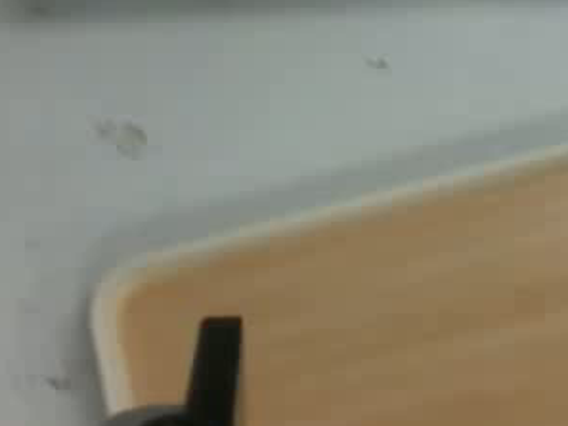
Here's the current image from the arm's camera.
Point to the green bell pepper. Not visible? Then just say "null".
null
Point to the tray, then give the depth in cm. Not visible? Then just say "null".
(530, 300), 43.9 centimetres
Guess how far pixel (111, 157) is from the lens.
Its depth is about 45.8 centimetres.
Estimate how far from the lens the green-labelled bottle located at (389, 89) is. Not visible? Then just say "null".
null
